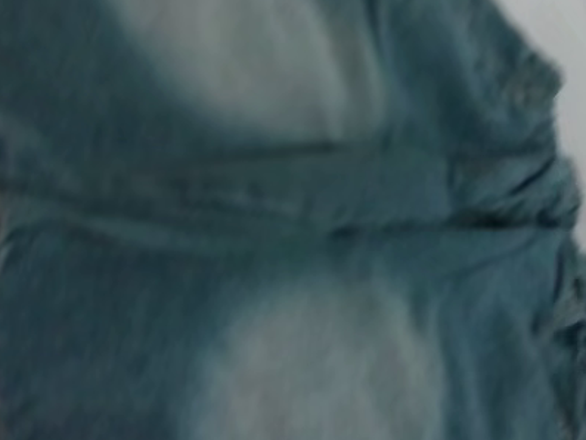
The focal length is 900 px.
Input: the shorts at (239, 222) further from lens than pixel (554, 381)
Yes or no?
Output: No.
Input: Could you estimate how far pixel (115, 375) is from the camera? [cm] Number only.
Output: 24.4
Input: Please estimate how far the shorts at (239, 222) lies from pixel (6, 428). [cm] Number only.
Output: 9.0
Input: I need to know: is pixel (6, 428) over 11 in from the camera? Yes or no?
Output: No.
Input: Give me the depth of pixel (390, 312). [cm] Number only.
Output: 36.7
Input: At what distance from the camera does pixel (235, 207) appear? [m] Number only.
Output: 0.264
